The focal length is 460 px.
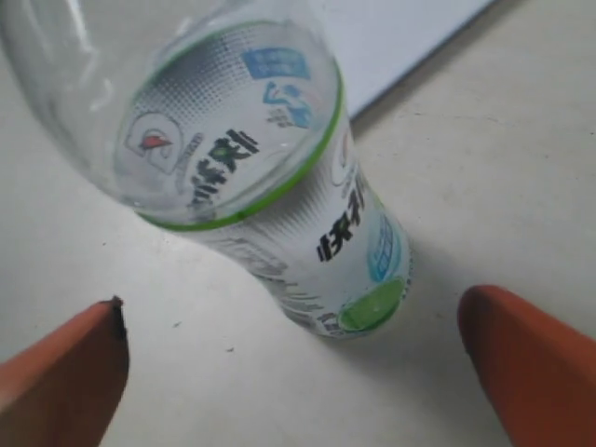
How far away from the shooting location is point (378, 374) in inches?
8.43

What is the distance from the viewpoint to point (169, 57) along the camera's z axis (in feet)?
0.464

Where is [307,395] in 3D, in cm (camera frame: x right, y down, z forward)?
(0.5, 9.1, 22.1)

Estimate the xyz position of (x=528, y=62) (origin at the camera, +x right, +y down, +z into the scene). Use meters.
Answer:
(0.134, -0.082, 0.268)

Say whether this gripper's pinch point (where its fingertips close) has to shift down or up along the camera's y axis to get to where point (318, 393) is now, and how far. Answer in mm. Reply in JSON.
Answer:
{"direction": "down", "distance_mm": 56}

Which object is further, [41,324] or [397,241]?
[41,324]

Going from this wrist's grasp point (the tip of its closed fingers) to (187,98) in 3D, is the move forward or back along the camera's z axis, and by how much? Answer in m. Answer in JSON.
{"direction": "forward", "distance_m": 0.029}

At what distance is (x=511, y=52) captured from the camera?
275 mm

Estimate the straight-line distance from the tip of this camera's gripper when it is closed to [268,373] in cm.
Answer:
12.5

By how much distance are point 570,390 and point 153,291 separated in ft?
0.799

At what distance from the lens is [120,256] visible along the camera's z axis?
30.5 centimetres

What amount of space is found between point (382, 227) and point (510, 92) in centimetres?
14.1

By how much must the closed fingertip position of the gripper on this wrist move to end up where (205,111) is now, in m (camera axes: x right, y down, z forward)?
(-0.032, -0.065, 0.033)

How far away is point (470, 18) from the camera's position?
0.293 metres

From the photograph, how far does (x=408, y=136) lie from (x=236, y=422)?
0.181 m

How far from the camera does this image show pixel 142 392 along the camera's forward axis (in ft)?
0.827

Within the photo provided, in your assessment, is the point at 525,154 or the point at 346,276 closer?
the point at 346,276

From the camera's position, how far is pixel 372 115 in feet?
0.947

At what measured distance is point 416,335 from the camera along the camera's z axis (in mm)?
216

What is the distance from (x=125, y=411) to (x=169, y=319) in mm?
52

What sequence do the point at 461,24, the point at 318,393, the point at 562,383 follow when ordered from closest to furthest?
the point at 562,383 < the point at 318,393 < the point at 461,24

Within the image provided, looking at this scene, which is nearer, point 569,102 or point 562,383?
point 562,383

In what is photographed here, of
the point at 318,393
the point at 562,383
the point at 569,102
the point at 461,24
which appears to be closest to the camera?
the point at 562,383

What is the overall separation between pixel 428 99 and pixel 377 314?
14.5 centimetres

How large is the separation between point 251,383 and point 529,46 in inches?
9.71

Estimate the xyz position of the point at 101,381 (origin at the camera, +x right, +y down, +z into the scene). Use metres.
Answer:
(-0.044, 0.040, 0.105)

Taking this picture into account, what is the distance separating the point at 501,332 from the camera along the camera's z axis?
0.104m
